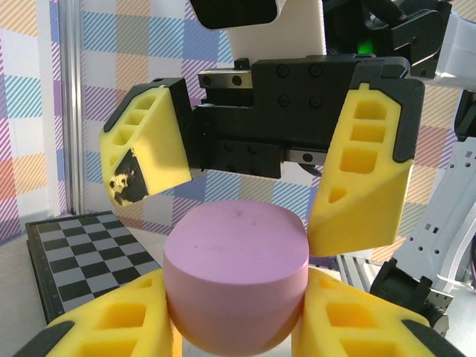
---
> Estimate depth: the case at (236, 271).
about 0.064 m
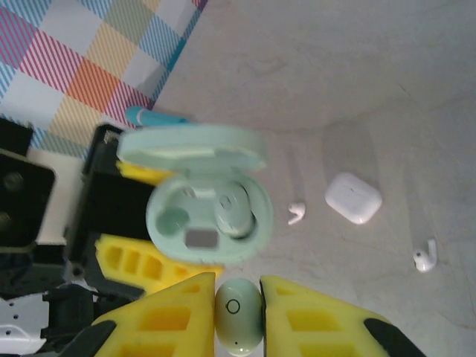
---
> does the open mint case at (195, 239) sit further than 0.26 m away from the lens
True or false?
false
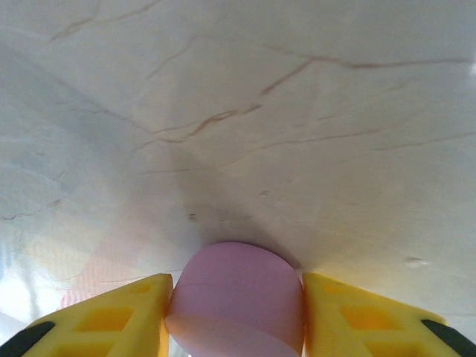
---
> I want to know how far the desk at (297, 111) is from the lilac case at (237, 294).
about 0.046 m
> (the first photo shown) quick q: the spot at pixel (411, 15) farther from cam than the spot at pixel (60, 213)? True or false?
false
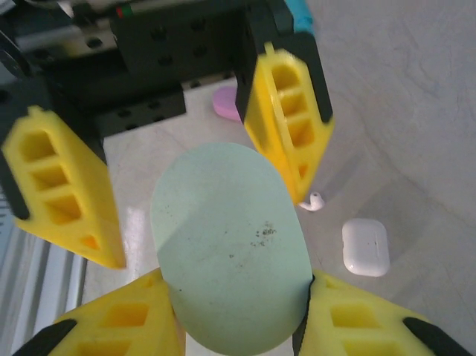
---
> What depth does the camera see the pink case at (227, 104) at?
about 0.386 m
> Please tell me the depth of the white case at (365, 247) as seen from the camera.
about 0.295 m
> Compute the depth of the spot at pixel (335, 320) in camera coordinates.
about 0.070 m
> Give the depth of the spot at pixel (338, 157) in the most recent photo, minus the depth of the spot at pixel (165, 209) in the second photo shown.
0.234 m
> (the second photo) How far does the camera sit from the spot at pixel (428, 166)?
about 0.307 m
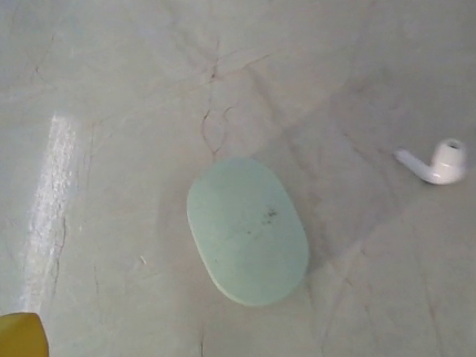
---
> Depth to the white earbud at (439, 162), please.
about 0.192 m
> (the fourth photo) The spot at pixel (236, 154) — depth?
about 0.085 m
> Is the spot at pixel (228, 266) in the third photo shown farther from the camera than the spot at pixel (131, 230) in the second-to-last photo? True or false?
false
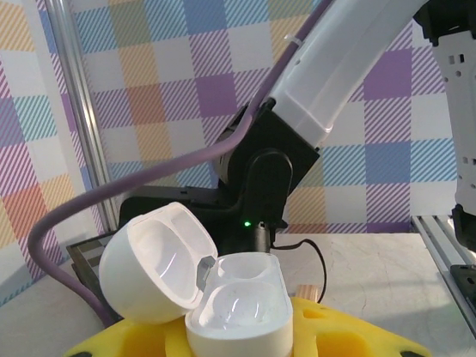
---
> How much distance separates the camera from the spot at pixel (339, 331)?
about 0.068 m
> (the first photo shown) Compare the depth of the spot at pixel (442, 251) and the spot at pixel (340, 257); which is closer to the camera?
the spot at pixel (442, 251)
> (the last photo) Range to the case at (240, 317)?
about 0.061 m
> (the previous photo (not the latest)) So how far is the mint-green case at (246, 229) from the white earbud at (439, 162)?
about 0.093 m
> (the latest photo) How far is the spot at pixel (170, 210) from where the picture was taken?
about 0.089 m
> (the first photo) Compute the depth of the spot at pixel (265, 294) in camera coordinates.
about 0.062 m
